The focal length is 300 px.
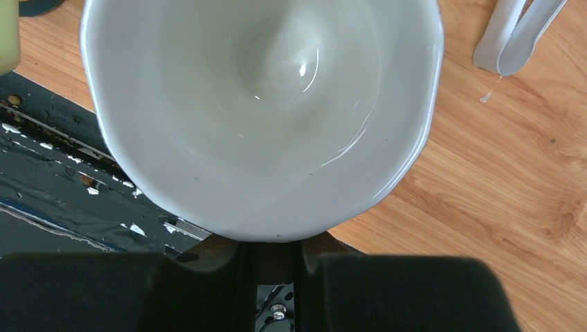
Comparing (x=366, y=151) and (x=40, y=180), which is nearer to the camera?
(x=366, y=151)

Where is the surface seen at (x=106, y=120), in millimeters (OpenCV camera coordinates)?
(-41, -10, 65)

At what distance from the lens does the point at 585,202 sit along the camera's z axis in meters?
0.233

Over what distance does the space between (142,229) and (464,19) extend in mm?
268

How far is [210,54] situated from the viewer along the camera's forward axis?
0.094m

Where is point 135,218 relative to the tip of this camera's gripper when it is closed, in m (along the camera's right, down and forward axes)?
(-0.115, 0.023, 0.081)

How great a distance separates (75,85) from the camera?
7.33 inches

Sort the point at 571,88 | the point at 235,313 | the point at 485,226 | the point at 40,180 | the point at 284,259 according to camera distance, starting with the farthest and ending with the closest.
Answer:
the point at 485,226
the point at 40,180
the point at 571,88
the point at 284,259
the point at 235,313

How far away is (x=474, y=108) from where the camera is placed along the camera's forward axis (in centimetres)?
19.9

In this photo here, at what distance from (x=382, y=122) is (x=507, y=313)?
56 mm

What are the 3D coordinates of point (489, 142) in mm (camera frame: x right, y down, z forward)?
(141, -16, 210)

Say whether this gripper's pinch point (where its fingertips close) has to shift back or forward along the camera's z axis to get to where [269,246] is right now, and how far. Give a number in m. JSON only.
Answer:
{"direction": "back", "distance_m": 0.056}

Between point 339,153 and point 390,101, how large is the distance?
0.020m

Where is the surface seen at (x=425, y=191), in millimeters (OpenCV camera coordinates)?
(102, 21, 226)

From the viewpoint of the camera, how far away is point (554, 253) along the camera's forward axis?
25.4 cm

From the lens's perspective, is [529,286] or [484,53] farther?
[529,286]

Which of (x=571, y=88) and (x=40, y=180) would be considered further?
(x=40, y=180)

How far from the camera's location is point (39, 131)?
0.683 feet

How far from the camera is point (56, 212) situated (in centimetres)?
22.5

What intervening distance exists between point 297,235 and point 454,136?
0.172 m

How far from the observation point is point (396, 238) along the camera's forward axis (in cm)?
24.3

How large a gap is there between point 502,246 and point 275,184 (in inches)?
10.02

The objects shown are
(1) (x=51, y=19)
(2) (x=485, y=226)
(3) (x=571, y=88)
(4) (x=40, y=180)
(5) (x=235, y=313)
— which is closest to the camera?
(5) (x=235, y=313)

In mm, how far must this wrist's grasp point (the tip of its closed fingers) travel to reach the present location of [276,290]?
140

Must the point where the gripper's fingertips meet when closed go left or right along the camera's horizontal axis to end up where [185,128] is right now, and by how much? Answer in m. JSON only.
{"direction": "left", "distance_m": 0.023}

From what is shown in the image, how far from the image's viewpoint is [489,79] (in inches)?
7.54

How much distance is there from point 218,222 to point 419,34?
6.8cm
